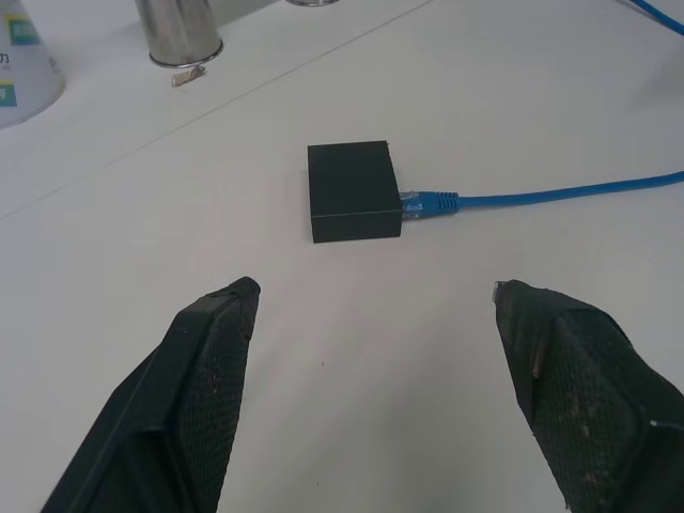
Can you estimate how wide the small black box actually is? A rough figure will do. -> roughly 0.04m
